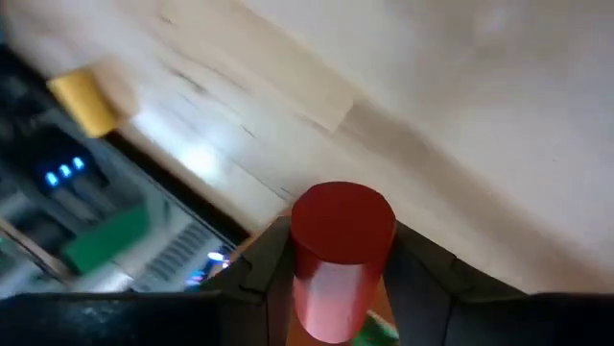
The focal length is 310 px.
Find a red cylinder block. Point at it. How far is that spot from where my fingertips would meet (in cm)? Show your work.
Where the fingertips would meet: at (338, 230), depth: about 11.0 cm
Red cylinder block: at (343, 220), depth: about 8.5 cm
Forward = object depth - fingertip depth = 8.5 - 11.0 = -2.5 cm
Right of the fingertips: about -0.1 cm
Down from the fingertips: about -0.7 cm
Distance = sqrt(forward^2 + right^2 + down^2) = sqrt((-2.5)^2 + (-0.1)^2 + (-0.7)^2) = 2.6 cm
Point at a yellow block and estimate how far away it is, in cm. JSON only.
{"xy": [75, 90], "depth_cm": 29.1}
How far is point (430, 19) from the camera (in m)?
0.13
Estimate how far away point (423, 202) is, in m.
0.19
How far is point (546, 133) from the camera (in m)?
0.13
